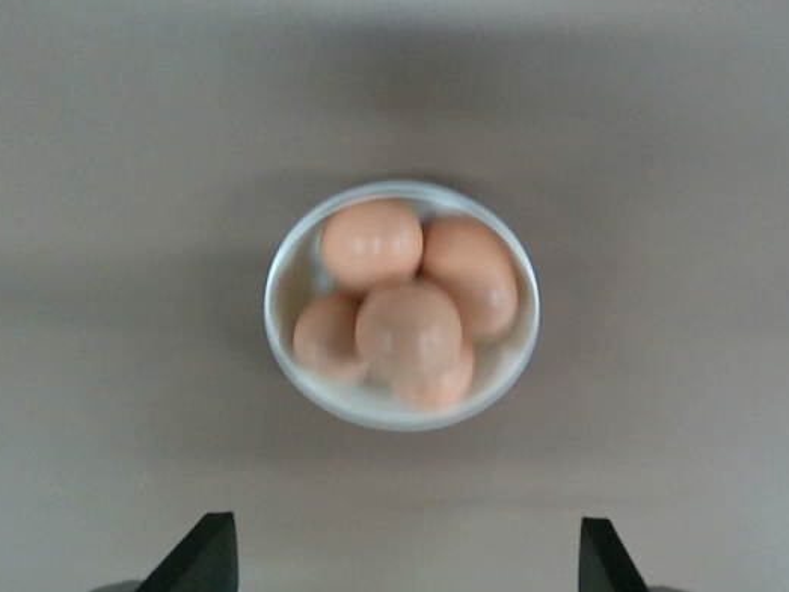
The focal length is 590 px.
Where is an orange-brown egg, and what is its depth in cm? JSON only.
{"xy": [373, 242], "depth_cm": 23.7}
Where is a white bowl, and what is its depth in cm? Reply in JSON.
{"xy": [299, 277], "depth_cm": 26.4}
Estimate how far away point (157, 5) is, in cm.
23.2
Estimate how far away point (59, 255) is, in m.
0.282
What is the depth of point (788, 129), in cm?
27.1
